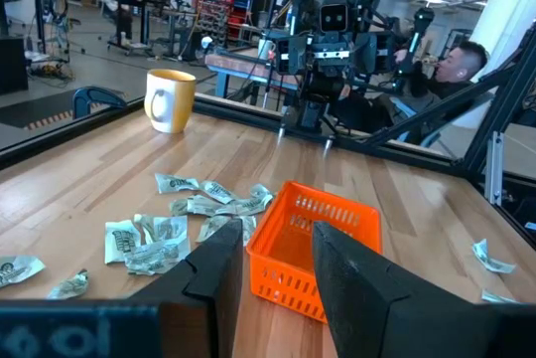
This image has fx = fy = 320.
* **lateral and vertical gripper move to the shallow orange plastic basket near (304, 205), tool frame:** 5.2 cm to the right, then 10.6 cm down
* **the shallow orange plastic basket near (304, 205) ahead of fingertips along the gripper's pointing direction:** 26.3 cm
